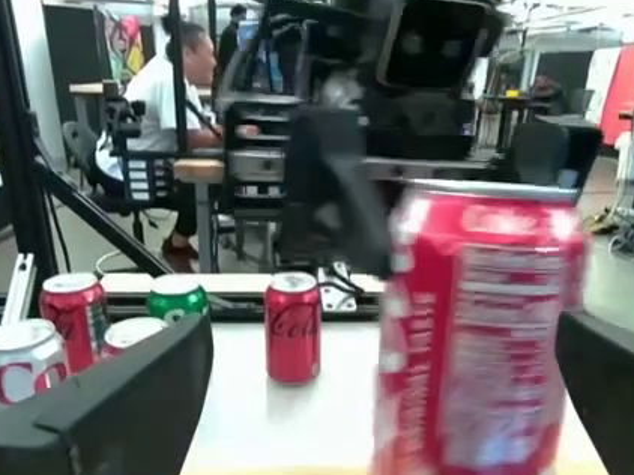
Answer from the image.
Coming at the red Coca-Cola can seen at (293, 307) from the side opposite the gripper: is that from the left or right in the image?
left
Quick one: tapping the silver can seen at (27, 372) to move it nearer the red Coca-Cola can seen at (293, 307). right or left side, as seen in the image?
left
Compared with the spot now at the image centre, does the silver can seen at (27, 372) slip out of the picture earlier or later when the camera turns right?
earlier
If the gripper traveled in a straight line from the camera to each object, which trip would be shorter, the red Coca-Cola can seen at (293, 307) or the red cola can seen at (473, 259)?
the red cola can
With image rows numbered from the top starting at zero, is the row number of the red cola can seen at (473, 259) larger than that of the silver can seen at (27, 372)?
no
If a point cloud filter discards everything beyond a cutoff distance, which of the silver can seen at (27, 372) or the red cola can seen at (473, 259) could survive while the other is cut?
the red cola can
